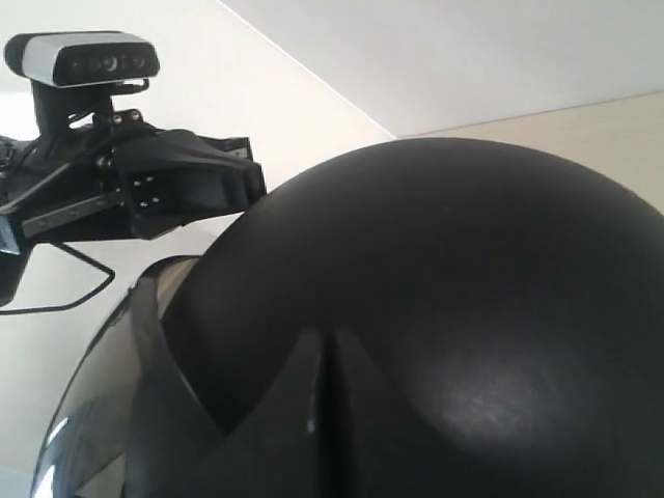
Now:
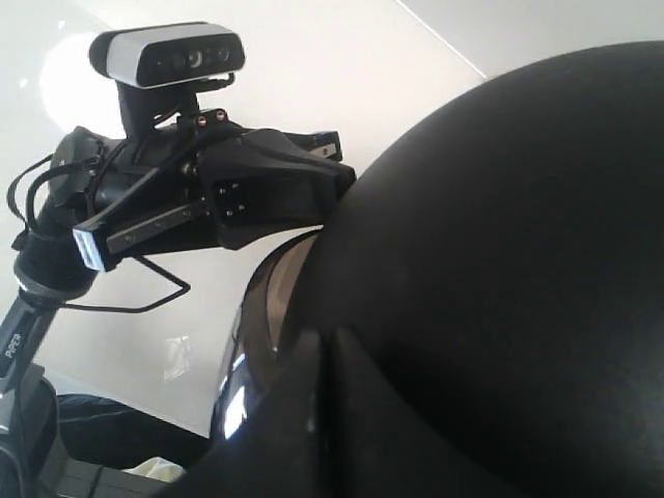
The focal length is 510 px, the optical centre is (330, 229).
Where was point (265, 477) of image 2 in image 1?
on the gripper
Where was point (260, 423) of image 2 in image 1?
on the gripper
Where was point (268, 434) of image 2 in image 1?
on the gripper
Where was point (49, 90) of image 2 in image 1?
out of view
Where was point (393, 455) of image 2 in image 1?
on the gripper
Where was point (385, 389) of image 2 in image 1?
on the gripper
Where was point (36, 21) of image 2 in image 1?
out of view
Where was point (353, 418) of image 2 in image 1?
on the gripper
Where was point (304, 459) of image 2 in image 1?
on the gripper
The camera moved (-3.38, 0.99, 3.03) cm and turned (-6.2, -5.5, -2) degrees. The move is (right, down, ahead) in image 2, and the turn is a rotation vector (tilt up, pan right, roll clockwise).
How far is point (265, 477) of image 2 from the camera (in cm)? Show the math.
Match in image 1: it moves with the camera, so can't triangulate
Depth by eye: about 6.2 cm
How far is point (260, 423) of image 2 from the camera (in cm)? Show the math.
Match in image 1: it moves with the camera, so can't triangulate
Depth by eye: about 7.7 cm
